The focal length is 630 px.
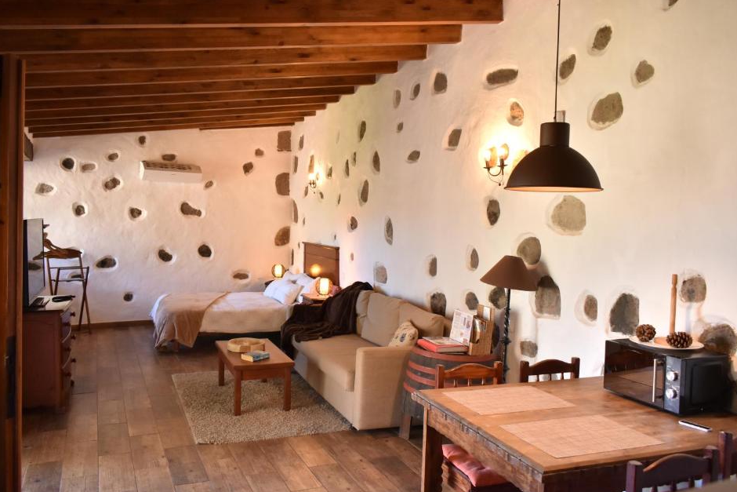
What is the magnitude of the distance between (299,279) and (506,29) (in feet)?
14.0

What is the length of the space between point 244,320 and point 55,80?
3.22 meters

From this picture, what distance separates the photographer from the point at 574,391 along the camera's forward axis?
2704 millimetres

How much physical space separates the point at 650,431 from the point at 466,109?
9.17ft

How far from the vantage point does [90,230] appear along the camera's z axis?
26.0ft

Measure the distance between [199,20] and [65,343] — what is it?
2872 mm

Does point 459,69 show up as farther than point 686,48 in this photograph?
Yes

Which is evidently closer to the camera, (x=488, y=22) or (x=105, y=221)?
(x=488, y=22)

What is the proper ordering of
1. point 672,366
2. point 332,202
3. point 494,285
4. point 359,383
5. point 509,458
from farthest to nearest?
point 332,202 → point 359,383 → point 494,285 → point 672,366 → point 509,458

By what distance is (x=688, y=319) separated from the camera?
277 centimetres

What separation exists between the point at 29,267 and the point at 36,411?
1110 mm

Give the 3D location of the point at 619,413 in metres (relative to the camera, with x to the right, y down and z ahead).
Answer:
(0.96, 0.64, 2.41)

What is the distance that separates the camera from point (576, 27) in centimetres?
343

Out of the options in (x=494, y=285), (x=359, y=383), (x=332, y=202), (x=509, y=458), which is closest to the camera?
(x=509, y=458)

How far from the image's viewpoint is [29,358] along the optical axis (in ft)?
14.9

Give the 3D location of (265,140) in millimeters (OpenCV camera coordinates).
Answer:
(-1451, -1479, 8781)

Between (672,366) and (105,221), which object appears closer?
(672,366)

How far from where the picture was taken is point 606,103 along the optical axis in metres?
3.22

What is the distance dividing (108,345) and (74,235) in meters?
1.68

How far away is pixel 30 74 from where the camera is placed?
459 centimetres

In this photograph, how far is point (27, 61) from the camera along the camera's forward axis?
413cm

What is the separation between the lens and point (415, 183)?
522 centimetres

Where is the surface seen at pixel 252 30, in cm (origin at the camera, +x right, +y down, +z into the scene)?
(-77, -143, 415)
